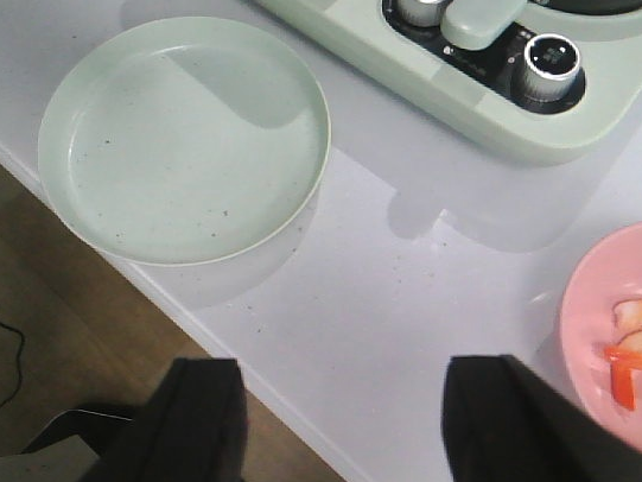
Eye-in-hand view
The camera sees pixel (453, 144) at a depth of 39.6 centimeters.
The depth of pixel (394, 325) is 34.9 centimeters.
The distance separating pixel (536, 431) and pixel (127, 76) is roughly 39.4 centimeters.
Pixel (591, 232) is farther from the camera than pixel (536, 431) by 28.6 centimeters.
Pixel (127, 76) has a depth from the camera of 41.4 centimeters.
